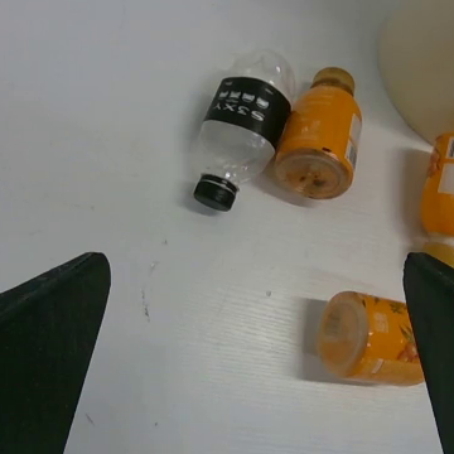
If a spotlight crossed the photo starting at the left edge, would it light the barcoded orange bottle at (317, 151) after or before lighting the centre?
=> after
Suppose another picture is butted against this photo's right edge. Is the barcoded orange bottle at (317, 151) nearer that shared border than the opposite edge?
=> yes
